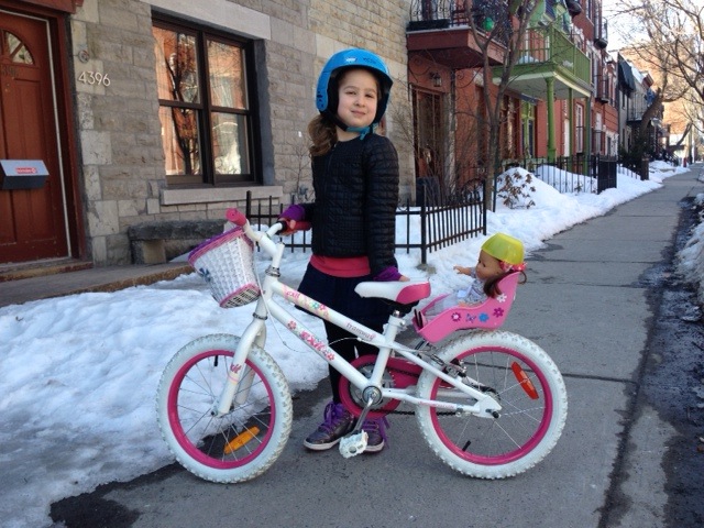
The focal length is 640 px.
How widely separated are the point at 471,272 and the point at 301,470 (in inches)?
46.8

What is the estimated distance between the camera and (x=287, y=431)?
2713 mm

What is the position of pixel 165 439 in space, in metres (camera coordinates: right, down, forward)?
(-0.83, 0.78, 2.86)

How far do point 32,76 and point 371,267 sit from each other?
16.6 ft

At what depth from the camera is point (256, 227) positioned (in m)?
7.89

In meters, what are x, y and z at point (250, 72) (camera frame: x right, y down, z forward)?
(-1.50, -2.82, 9.45)

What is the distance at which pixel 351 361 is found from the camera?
301 cm

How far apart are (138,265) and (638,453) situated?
18.2 feet

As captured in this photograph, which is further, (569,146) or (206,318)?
(569,146)

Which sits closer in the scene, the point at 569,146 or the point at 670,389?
the point at 670,389

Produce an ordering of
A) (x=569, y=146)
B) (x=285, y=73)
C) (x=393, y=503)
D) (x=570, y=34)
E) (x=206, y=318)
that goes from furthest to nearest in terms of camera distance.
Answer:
(x=569, y=146)
(x=570, y=34)
(x=285, y=73)
(x=206, y=318)
(x=393, y=503)

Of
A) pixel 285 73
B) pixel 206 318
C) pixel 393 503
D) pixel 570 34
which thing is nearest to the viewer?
pixel 393 503

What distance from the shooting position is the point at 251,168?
31.6ft

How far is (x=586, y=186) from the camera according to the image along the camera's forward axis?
1888cm

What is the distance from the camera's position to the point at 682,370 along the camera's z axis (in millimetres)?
4078

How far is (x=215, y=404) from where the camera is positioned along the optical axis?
2857 mm

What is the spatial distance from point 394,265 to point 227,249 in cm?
78

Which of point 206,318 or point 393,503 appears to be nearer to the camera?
point 393,503

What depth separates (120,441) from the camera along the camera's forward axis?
3203 mm

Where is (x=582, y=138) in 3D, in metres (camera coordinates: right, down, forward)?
(11.50, -6.29, 32.03)

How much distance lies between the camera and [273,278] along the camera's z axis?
281cm

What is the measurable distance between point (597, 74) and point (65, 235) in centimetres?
3610

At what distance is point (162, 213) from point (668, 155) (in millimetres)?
67997
